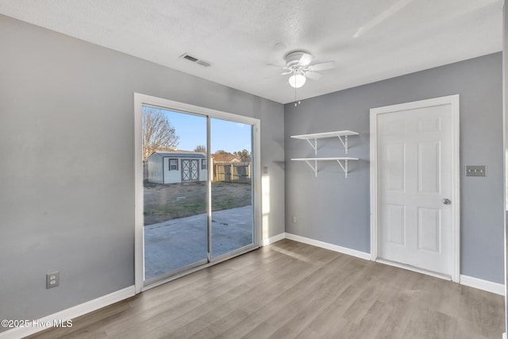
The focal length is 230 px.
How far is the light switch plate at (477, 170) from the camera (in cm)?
264.8
